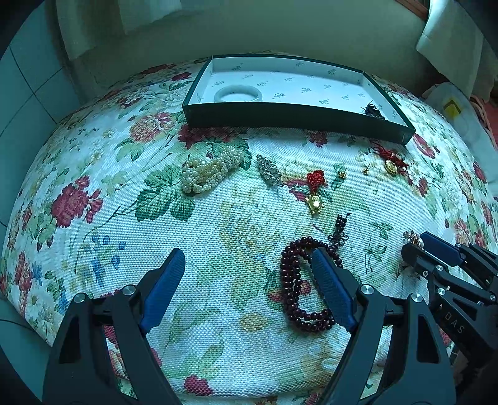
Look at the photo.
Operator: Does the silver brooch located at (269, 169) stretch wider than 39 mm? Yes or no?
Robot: No
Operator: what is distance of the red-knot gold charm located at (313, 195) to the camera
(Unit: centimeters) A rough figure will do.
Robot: The camera is 17 cm from the red-knot gold charm located at (313, 195).
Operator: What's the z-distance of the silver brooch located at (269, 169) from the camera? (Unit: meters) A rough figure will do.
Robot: Roughly 0.18 m from the viewpoint.
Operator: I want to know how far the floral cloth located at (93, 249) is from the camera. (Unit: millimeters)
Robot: I'd estimate 141 mm.
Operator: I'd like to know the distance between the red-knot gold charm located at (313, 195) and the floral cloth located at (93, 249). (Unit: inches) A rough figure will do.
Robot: That's roughly 9 in.
